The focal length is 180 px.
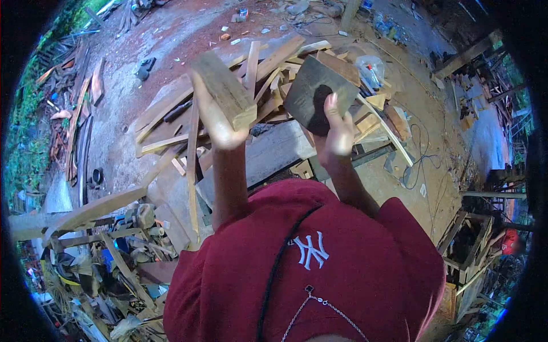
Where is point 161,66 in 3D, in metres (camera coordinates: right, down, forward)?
(-1.498, -1.468, 1.676)

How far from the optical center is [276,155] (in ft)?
2.250

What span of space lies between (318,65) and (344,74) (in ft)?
2.146

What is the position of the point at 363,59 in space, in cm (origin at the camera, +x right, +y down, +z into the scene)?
(51.0, -64.7, 71.9)

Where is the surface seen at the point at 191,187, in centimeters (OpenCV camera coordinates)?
(-34.7, 5.5, 70.0)

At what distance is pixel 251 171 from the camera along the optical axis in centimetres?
68.9

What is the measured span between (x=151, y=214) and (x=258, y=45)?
1.578 m

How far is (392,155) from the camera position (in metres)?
1.456

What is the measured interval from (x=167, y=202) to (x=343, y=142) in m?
1.667

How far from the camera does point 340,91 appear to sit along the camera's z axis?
7.94 inches

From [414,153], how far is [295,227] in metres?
2.011

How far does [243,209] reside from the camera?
0.280 m

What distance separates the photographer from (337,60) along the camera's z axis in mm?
732

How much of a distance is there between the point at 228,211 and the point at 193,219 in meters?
0.537

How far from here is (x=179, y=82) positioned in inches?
64.90

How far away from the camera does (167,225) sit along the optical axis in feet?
4.489

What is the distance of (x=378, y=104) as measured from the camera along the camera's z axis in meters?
0.675

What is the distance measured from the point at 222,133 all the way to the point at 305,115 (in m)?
0.122
